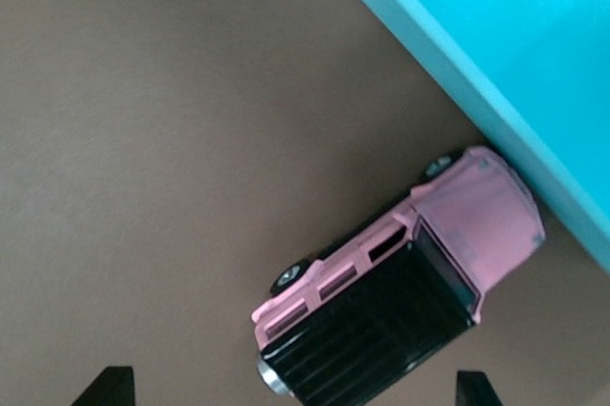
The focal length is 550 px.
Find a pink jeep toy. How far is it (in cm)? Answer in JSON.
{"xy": [363, 310], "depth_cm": 19.2}
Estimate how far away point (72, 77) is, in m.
0.22
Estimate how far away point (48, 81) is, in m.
0.22
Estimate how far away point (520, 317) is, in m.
0.25
